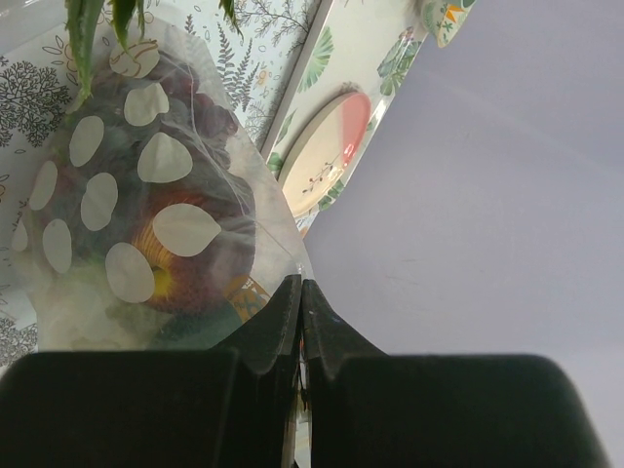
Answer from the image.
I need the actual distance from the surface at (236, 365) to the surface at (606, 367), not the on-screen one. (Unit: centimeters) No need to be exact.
approximately 80 centimeters
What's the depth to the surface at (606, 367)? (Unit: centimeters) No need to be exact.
approximately 62 centimeters
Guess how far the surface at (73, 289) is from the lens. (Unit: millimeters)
approximately 192 millimeters
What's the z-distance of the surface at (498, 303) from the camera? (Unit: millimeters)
approximately 680 millimeters
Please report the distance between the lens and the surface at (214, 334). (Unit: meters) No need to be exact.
approximately 0.16 meters
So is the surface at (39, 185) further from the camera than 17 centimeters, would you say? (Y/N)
Y
